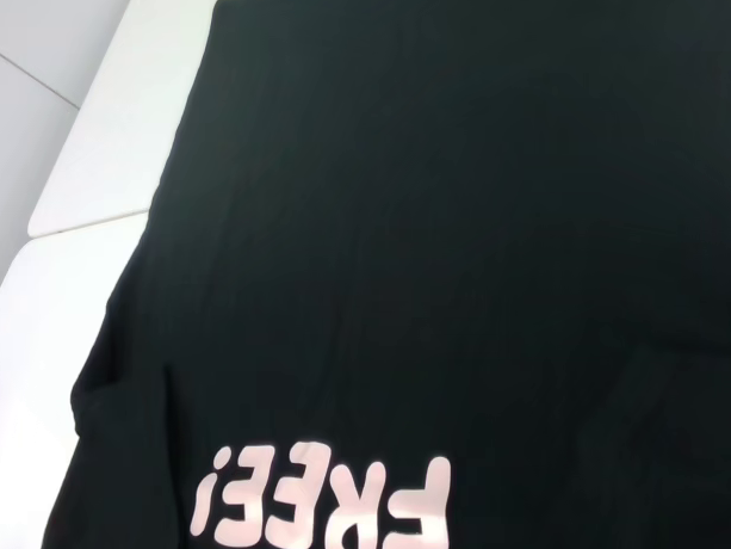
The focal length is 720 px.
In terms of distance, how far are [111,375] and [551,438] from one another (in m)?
0.36

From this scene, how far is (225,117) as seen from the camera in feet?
2.04

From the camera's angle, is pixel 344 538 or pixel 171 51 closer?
pixel 344 538

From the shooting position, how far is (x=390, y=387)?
14.43 inches

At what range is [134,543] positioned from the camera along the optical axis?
1.420 ft

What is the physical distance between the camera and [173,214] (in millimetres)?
599

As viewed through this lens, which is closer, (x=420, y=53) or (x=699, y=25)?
(x=699, y=25)

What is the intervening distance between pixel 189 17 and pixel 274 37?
0.668ft

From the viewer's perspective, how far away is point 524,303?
0.34 meters

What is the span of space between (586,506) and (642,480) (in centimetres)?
2.4

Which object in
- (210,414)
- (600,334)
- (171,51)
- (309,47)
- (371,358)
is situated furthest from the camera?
(171,51)

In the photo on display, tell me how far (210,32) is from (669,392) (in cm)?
59.0

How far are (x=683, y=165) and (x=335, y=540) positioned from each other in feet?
0.77

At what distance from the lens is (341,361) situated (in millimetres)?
397

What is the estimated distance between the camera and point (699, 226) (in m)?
0.30

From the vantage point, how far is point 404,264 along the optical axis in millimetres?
400

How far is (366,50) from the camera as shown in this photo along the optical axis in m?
0.53

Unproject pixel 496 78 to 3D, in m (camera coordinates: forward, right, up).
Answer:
(0.424, 0.077, 0.115)

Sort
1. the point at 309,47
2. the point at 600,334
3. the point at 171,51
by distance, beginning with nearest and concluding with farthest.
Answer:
the point at 600,334 → the point at 309,47 → the point at 171,51

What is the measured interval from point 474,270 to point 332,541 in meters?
0.15

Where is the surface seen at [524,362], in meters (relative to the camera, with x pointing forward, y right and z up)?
(0.323, 0.071, -0.039)

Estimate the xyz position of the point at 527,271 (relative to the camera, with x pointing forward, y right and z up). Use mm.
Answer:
(345, 78, 1)

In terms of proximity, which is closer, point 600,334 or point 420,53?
point 600,334
